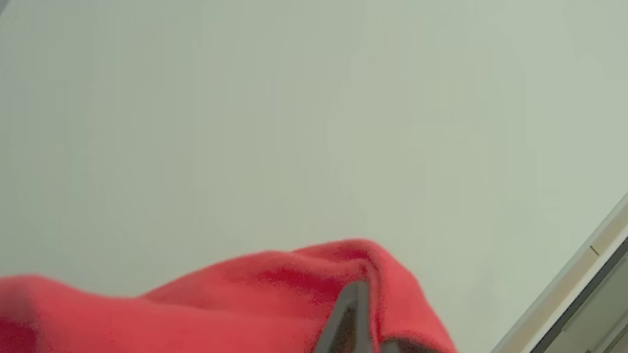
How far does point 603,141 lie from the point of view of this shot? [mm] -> It's roughly 873 millimetres from the lens.
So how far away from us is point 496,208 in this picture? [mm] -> 829 millimetres from the camera.
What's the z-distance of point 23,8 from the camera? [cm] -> It's 50.2 centimetres away.
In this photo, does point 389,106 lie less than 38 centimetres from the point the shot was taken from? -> No.
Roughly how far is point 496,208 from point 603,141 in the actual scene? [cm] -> About 23.7 centimetres.
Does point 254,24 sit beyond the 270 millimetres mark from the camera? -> Yes.
